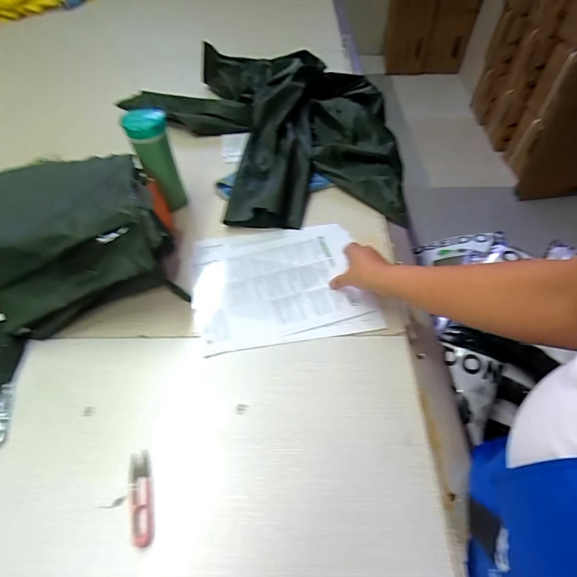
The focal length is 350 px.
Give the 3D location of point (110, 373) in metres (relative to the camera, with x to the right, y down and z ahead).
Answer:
(-0.267, 0.127, 0.533)

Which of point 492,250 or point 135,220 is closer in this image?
point 135,220

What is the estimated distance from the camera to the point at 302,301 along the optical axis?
0.598m

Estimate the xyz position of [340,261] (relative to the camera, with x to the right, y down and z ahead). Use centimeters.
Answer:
(9.6, -5.0, 65.3)

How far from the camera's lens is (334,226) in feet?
2.383

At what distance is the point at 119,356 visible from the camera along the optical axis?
548 millimetres

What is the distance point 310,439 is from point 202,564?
0.179m

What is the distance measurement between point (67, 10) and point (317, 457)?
2052mm

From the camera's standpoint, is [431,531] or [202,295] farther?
[202,295]

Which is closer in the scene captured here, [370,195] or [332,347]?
[332,347]

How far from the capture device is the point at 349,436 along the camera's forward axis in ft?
1.537

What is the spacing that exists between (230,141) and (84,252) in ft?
1.780

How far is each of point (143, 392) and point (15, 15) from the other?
6.500 ft

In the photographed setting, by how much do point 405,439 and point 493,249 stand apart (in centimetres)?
59.9

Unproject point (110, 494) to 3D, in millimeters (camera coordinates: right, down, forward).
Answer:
(-218, 253, 434)

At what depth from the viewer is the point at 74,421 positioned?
493 mm

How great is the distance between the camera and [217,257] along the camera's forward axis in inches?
25.94

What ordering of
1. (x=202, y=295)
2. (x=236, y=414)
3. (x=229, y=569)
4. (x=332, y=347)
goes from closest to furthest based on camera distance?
(x=229, y=569) → (x=236, y=414) → (x=332, y=347) → (x=202, y=295)

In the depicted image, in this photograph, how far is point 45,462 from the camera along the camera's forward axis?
1.517ft

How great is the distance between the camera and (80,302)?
0.542 m

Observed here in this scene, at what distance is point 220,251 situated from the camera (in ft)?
2.194

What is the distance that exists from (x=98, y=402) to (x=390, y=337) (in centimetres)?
44.5

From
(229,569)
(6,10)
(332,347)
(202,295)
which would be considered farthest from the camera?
(6,10)
